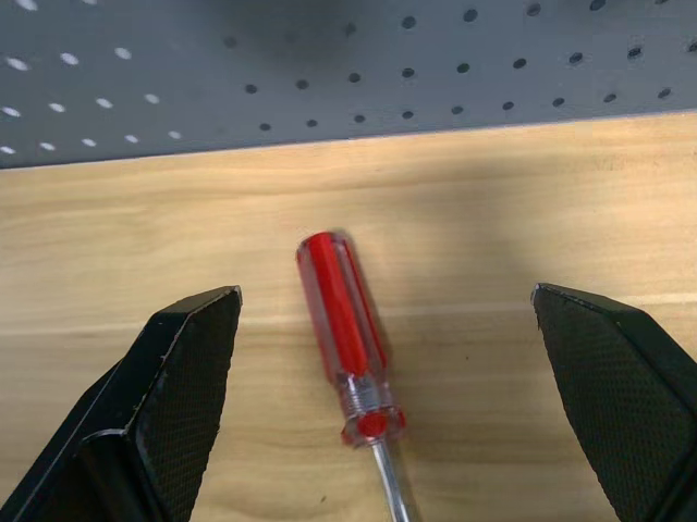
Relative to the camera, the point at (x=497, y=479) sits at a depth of 154 mm.
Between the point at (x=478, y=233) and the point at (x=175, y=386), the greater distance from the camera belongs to the point at (x=478, y=233).
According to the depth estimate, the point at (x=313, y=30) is 177 mm from the camera.
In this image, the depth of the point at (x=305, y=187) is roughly 229 mm.
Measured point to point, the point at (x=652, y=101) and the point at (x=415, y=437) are 196 mm apart.
